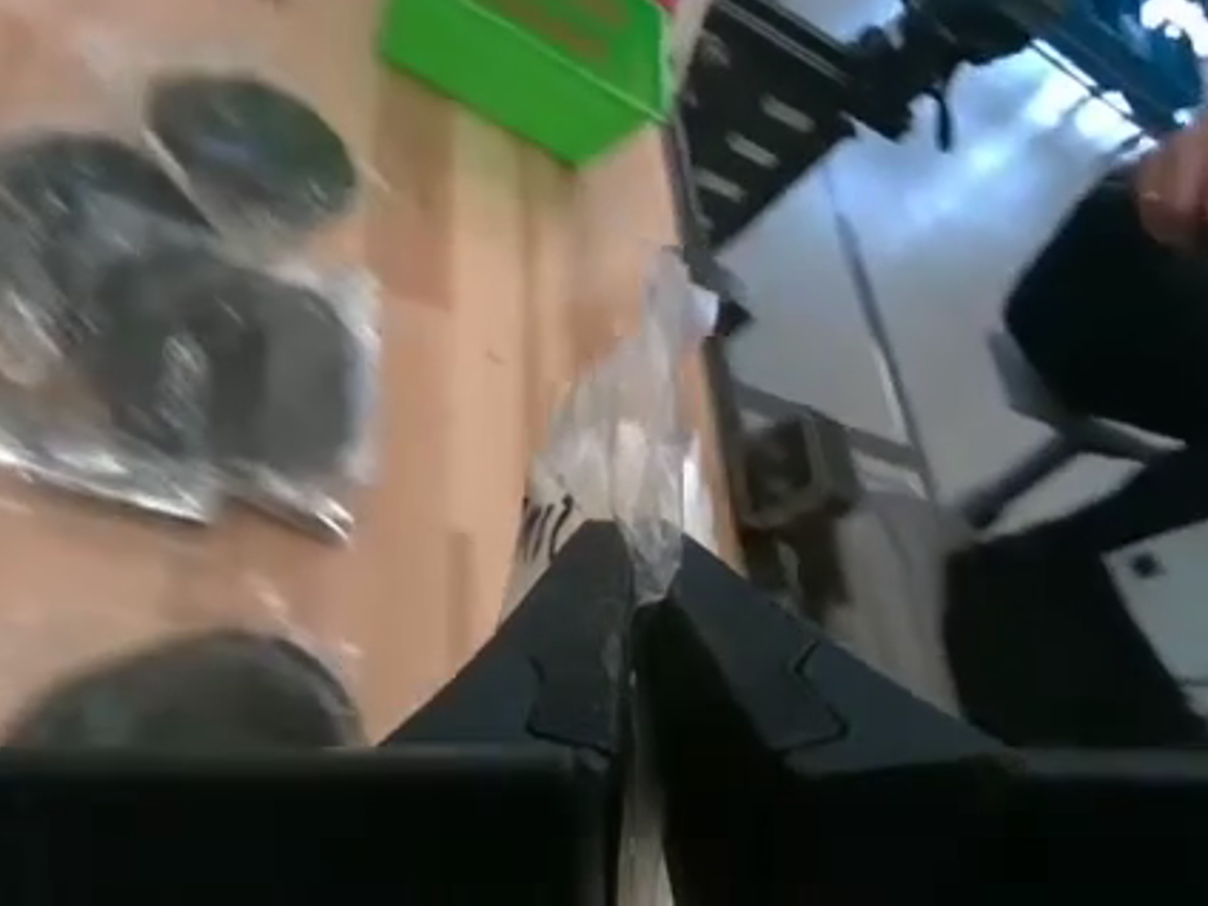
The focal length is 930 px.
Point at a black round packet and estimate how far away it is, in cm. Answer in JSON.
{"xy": [215, 693], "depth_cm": 25.3}
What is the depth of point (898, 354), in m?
2.444
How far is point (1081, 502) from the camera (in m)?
0.821
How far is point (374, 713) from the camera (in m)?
0.280
